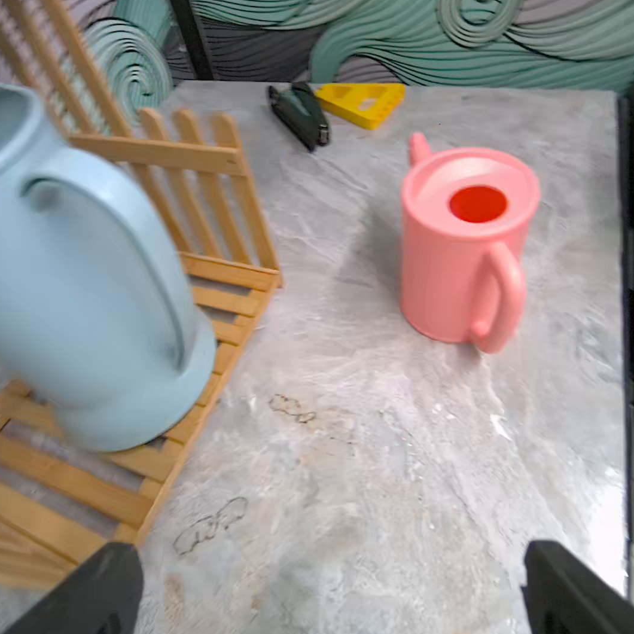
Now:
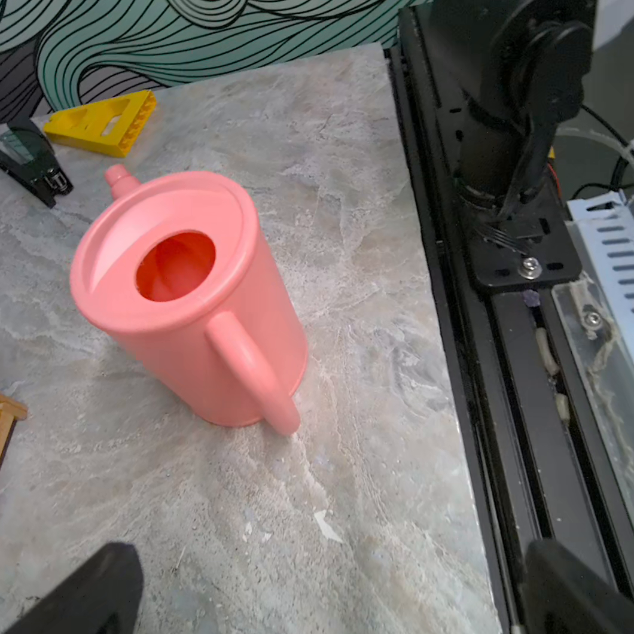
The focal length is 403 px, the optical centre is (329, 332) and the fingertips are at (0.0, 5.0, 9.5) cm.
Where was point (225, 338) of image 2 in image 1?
[503, 259]
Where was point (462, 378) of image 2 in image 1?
[631, 369]
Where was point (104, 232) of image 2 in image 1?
[432, 168]
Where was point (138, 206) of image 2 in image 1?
[458, 160]
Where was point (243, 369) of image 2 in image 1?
[508, 281]
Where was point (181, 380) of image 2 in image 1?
[430, 288]
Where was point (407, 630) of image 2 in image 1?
[551, 509]
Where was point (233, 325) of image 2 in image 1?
[508, 253]
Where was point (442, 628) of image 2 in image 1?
[579, 518]
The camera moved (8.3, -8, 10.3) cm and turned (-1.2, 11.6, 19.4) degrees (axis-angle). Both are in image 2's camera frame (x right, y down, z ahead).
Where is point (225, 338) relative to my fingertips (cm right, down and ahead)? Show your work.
Match in image 1: (503, 259)
Lens distortion: small
Without the rotation = (503, 259) rotated by (1.2, -11.6, -19.4) degrees = (382, 217)
Disparity in x = 382 − 225 = 157 px
Pixels from centre = 382 − 329 = 53 px
Depth = (focal length × move right − pixels from centre × move ahead) / disparity = (403 × 8.3 − 53 × 10.3) / 157 = (3344.9 − 545.9) / 157 = 2799 / 157 = 17.8 cm
Right of the camera = (x − centre x) × depth / focal length = (225 − 329) × 17.8 / 403 = -4.6 cm
Down from the camera = (y − centre y) × depth / focal length = (338 − 332) × 17.8 / 403 = 0.3 cm
Offset = (right, down, depth) − fingertips = (-4.6, 0.3, 17.8) − (0.0, 5.0, 9.5) = (-4.6, -4.7, 8.3) cm
Between the fingers? no
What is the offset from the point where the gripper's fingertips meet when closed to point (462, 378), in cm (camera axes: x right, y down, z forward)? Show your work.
Match in image 1: (631, 369)
Lens distortion: small
Without the rotation = (631, 369) rotated by (1.2, -11.6, -19.4) degrees = (515, 279)
Disparity in y = 279 − 378 = -99 px
Pixels from centre = 279 − 332 = -53 px
Depth = (focal length × move down − pixels from centre × move ahead) / disparity = (403 × (-8) − (-53) × 10.3) / (-99) = (-3224 − (-545.9)) / (-99) = -2678.1 / (-99) = 27.1 cm
Right of the camera ≈ 8.9 cm
Down from the camera ≈ 2.9 cm
Offset = (right, down, depth) − fingertips = (8.9, 2.9, 27.1) − (0.0, 5.0, 9.5) = (8.9, -2.1, 17.6) cm
Between the fingers? no
